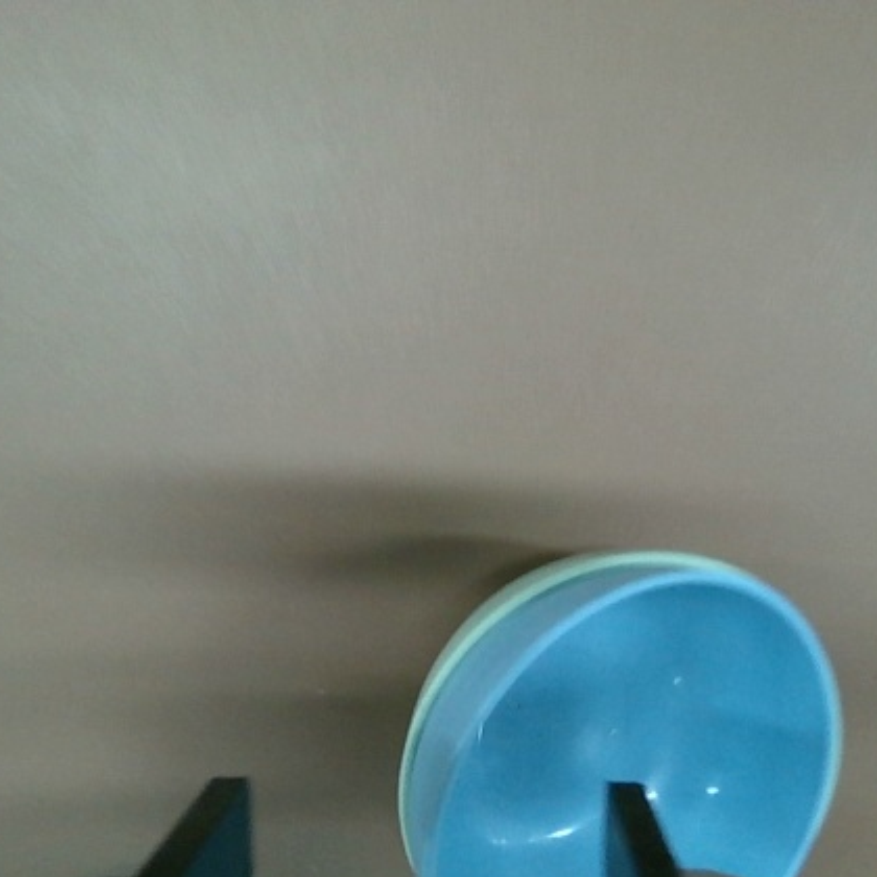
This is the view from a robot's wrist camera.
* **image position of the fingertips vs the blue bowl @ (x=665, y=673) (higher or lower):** Lower
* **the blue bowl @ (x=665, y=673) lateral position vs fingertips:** Right by 7.2 cm
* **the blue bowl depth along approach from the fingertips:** 10.5 cm
